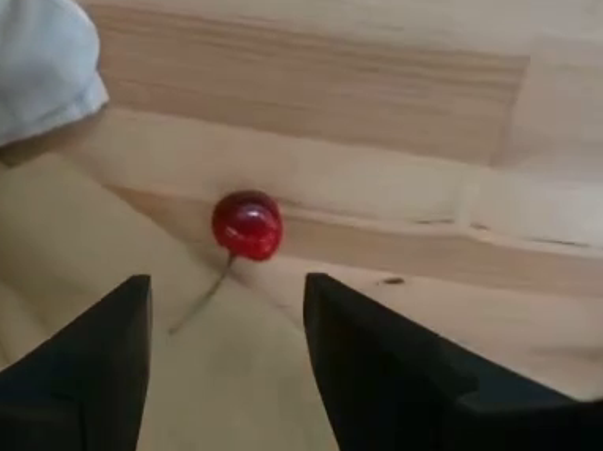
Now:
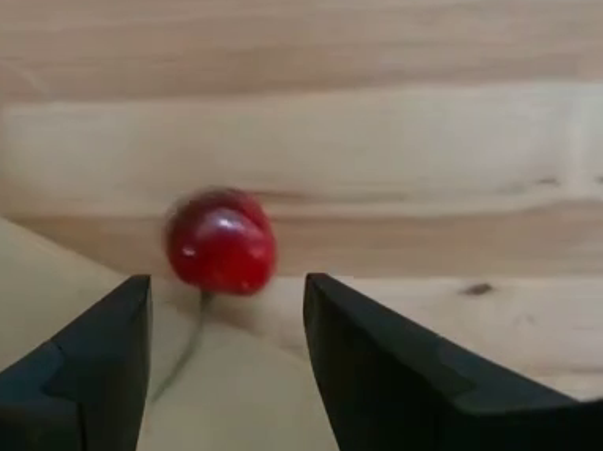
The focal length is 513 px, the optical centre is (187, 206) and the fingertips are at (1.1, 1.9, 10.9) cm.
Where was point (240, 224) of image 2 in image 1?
[264, 217]
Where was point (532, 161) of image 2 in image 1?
[439, 207]
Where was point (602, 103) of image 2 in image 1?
[485, 180]
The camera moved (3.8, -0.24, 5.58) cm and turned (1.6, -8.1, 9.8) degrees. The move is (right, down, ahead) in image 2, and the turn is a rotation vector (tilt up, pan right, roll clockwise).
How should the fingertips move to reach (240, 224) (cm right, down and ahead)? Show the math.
In image 1: (264, 217)
Lens distortion: small
With the camera's turn undone = (264, 217) rotated by (-1.6, 8.1, -9.8) degrees = (342, 212)
Disparity in x = 342 − 240 = 102 px
Pixels from centre = 342 − 187 = 155 px
Depth = (focal length × move right − pixels from centre × move ahead) ÷ disparity = (513 × 3.8 − 155 × 5.58) ÷ 102 = (1949.4 − 864.9) ÷ 102 = 1084.5 ÷ 102 = 10.6 cm
Right of the camera = (x − centre x) × depth ÷ focal length = (240 − 187) × 10.6 ÷ 513 = 1.1 cm
Down from the camera = (y − centre y) × depth ÷ focal length = (224 − 206) × 10.6 ÷ 513 = 0.4 cm
Offset = (right, down, depth) − fingertips = (1.1, 0.4, 10.6) − (1.1, 1.9, 10.9) = (0.0, -1.5, -0.3) cm
Between the fingers? maybe
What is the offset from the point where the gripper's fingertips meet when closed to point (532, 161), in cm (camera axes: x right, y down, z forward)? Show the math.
In image 1: (439, 207)
Lens distortion: small
With the camera's turn undone = (439, 207) rotated by (-1.6, 8.1, -9.8) degrees = (533, 169)
Disparity in y = 169 − 161 = 8 px, too small to triangulate
Depth by eye ≈ 11.1 cm
Right of the camera = (x − centre x) × depth ÷ focal length = (532 − 187) × 11.1 ÷ 513 = 7.5 cm
Down from the camera = (y − centre y) × depth ÷ focal length = (161 − 206) × 11.1 ÷ 513 = -1.0 cm
Offset = (right, down, depth) − fingertips = (7.5, -1.0, 11.1) − (1.1, 1.9, 10.9) = (6.4, -2.9, 0.2) cm
Between the fingers? no
